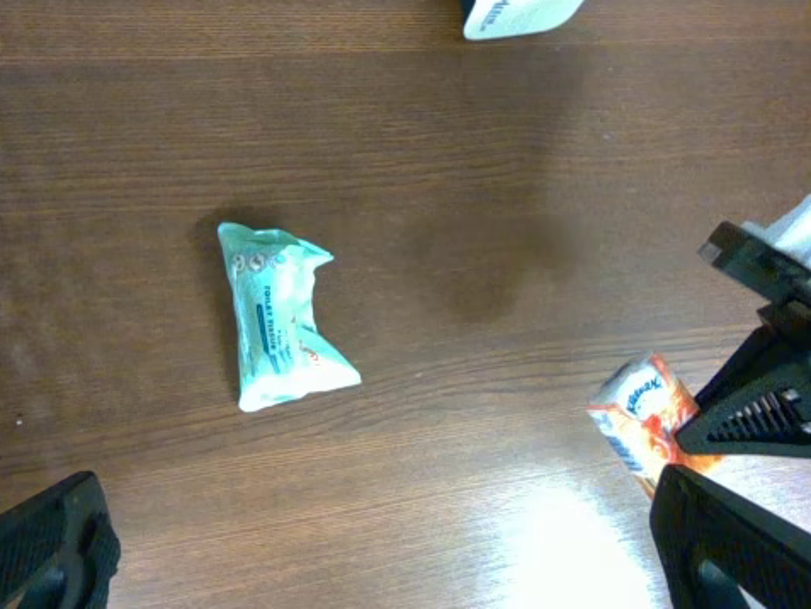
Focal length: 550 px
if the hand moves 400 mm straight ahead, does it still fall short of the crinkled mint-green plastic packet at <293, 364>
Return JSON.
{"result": false}
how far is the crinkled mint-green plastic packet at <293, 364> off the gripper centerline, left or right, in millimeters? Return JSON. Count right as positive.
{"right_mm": -58}
